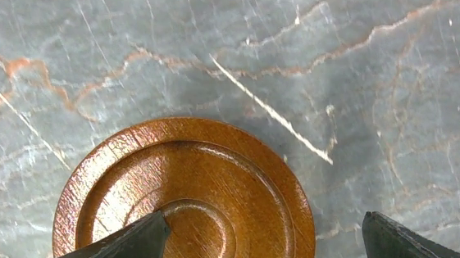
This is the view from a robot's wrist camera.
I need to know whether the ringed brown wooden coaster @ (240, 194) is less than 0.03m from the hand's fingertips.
yep

